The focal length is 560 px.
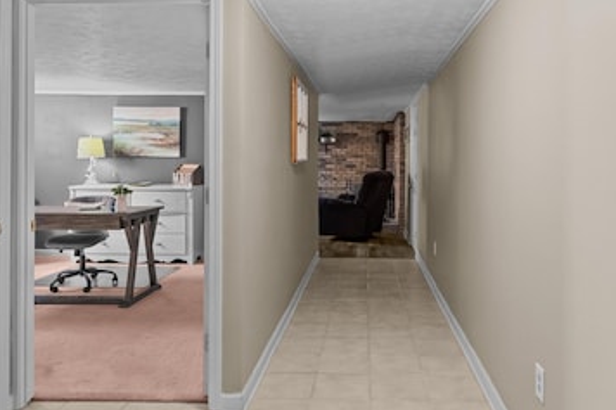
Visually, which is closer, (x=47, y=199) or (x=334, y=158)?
(x=47, y=199)

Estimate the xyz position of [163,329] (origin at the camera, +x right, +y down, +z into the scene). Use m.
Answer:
(-1.01, 0.87, 4.11)

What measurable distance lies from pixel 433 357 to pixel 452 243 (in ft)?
3.41

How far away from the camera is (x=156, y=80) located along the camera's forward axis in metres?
5.95

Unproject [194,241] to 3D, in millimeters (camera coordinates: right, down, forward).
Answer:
(-1324, 417, 6795)

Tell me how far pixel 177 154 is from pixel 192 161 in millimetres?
212

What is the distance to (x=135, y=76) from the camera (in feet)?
18.8

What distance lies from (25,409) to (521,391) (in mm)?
2326

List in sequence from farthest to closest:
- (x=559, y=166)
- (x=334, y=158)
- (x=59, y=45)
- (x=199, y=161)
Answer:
(x=334, y=158) > (x=199, y=161) > (x=59, y=45) > (x=559, y=166)

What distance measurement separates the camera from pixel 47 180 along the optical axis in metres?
7.20

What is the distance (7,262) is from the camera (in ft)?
9.17

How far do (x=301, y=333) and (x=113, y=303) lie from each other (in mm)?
1809

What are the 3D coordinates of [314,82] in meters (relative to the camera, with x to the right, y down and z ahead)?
(0.07, -1.27, 5.69)

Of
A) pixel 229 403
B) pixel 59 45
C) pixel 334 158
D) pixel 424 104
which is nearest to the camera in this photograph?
pixel 229 403

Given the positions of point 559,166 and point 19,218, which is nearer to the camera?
point 559,166

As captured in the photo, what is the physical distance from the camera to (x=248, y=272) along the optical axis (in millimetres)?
2904

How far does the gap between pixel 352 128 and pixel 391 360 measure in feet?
27.5

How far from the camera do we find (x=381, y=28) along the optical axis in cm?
335

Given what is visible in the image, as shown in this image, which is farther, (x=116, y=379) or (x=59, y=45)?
(x=59, y=45)

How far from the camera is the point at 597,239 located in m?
1.55

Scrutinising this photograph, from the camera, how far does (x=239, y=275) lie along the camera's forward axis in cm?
278

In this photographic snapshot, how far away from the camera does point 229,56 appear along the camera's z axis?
269 centimetres

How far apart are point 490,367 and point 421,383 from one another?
40cm
